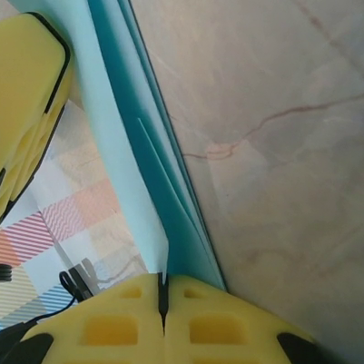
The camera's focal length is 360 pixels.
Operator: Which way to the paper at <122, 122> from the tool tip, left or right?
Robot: left
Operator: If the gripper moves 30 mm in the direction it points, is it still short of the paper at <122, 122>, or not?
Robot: nope
